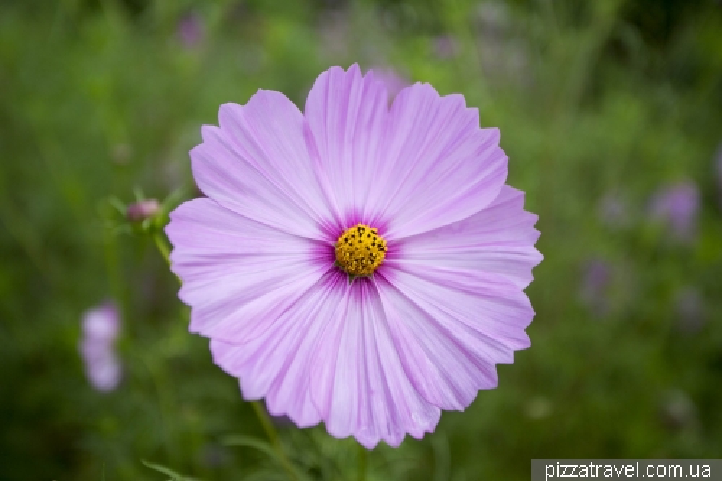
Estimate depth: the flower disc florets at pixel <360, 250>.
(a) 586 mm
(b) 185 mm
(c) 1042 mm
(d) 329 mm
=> b
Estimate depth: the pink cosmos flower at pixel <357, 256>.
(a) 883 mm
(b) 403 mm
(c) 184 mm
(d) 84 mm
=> c
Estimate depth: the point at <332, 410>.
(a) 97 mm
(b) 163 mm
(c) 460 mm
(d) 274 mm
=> b
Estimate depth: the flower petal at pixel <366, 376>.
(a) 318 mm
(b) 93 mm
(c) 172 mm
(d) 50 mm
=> c
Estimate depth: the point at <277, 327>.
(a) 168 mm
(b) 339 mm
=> a
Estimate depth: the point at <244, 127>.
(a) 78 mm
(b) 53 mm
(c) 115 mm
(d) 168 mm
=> d
